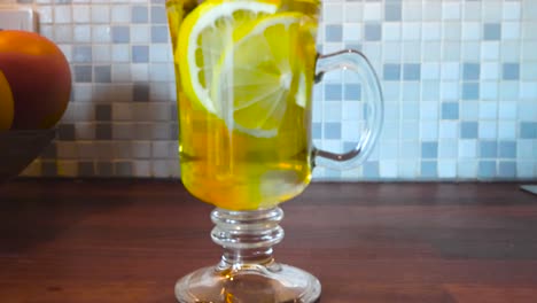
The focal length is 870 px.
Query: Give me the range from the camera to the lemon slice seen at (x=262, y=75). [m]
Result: 0.386
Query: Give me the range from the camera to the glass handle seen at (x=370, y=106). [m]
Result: 0.419
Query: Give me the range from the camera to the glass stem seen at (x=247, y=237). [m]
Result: 0.405
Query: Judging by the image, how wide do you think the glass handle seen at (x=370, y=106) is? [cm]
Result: 3.4
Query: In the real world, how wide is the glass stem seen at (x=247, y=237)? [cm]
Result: 3.3
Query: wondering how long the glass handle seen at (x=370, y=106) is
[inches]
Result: 2.2
